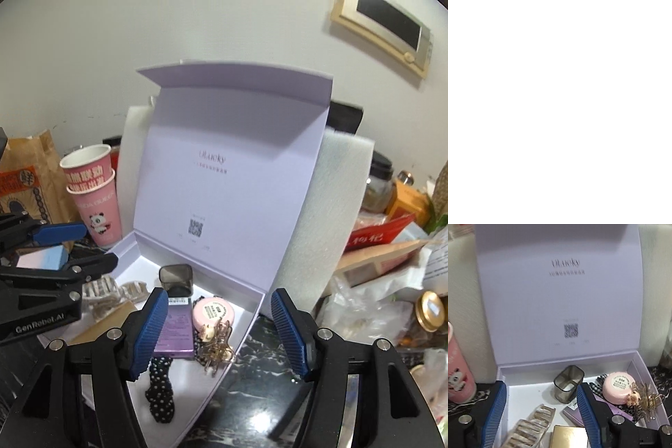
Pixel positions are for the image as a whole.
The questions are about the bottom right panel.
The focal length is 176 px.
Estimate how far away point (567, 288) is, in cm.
21.5
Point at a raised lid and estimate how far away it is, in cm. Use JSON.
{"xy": [557, 275], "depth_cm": 20.9}
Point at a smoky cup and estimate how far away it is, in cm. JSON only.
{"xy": [568, 382], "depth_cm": 24.2}
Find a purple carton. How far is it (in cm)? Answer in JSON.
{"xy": [573, 412], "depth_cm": 23.3}
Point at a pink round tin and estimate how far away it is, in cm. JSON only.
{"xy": [620, 387], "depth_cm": 22.2}
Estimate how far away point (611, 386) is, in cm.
22.6
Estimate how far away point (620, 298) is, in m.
0.220
